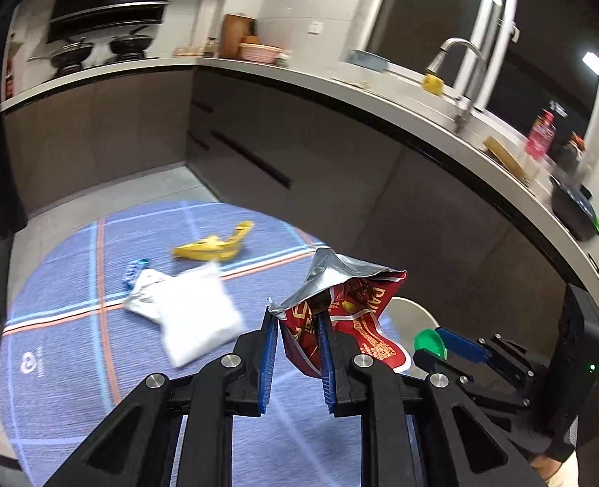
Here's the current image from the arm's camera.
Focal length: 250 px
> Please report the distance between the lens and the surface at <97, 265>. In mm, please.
257 mm
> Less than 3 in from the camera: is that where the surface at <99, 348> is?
no
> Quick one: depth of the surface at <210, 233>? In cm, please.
35.9 cm
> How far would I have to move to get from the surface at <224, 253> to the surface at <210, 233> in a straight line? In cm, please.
6.1 cm
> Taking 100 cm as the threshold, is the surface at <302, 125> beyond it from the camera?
no
